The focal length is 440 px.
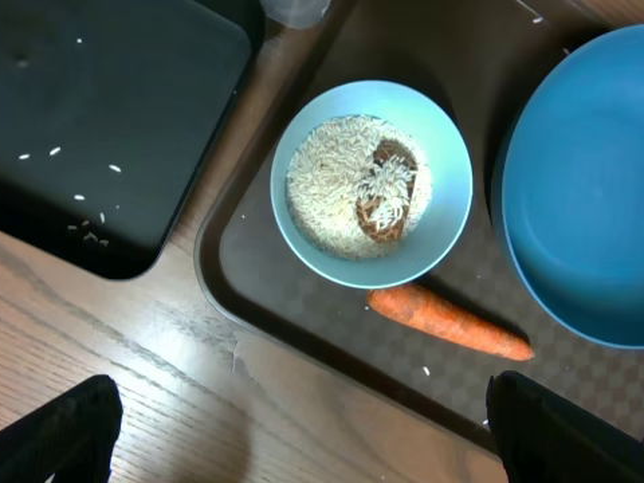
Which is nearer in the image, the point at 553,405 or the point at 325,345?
the point at 553,405

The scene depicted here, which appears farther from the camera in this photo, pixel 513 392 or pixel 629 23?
pixel 629 23

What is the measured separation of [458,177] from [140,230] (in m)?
0.206

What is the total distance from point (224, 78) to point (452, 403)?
0.281m

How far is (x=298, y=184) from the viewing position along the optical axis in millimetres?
278

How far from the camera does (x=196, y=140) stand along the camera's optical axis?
28.2 centimetres

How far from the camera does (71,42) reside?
0.876ft

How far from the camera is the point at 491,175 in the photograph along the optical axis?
1.029 feet

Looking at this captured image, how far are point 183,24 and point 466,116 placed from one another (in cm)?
19.9

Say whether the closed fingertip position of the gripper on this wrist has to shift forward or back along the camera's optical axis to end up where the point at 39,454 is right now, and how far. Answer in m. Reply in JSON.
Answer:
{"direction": "back", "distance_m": 0.029}

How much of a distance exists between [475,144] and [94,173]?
0.849ft

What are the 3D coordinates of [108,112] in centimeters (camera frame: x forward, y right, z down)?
(27.3, -13.8, -8.3)

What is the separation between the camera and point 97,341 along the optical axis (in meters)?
0.288

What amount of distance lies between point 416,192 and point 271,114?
10.9cm

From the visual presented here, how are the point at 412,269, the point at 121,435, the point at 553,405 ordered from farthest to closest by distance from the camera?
the point at 121,435 > the point at 412,269 > the point at 553,405

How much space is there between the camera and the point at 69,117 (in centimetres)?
27.1

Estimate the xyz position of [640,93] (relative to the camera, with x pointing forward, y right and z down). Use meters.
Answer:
(0.313, 0.224, -0.105)

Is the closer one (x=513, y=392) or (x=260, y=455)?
(x=513, y=392)

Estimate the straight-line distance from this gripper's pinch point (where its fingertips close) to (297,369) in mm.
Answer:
222

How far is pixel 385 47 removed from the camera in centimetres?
29.5

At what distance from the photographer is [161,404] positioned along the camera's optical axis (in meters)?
0.298

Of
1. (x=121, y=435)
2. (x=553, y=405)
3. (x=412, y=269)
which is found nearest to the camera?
(x=553, y=405)

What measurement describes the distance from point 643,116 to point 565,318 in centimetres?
16.2

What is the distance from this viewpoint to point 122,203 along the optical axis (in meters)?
0.280

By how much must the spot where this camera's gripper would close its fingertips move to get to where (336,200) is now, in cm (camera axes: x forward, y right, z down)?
(18.5, 1.3, -6.0)

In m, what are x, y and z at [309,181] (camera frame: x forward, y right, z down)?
(0.279, -0.008, -0.038)

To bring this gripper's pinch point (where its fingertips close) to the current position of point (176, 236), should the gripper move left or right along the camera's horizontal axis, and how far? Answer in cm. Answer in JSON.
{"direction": "left", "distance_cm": 9.3}
